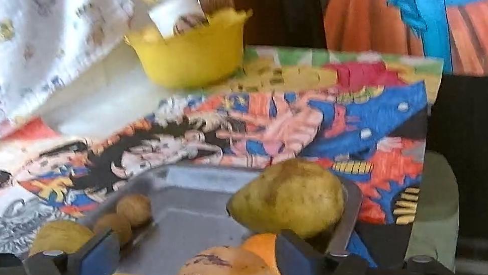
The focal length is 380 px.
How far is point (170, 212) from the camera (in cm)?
29.9
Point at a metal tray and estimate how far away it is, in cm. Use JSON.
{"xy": [187, 195], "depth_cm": 31.7}
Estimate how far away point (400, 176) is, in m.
0.26
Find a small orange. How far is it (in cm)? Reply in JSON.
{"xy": [260, 240], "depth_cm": 19.9}
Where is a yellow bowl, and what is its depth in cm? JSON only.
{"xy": [196, 58], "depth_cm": 55.1}
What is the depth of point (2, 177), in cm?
43.9
